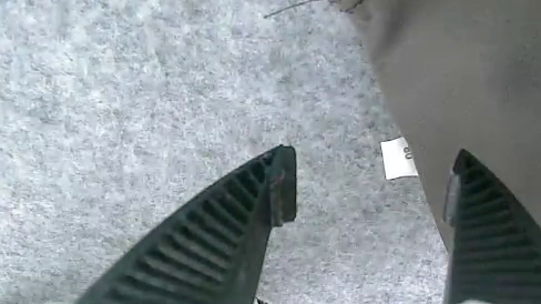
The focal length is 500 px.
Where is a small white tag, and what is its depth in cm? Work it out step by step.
Pixel: (399, 163)
Opposite edges: (395, 139), (401, 176)
Size in pixels = sqrt((401 - 395)^2 + (176 - 139)^2) = 37 px
Actual size ≈ 1.4 cm
Depth = focal length * actual size / size in pixels = 500 * 1.4 / 37 = 18.9 cm
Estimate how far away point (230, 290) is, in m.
0.086
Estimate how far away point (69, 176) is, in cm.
21.9
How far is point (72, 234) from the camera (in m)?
0.239
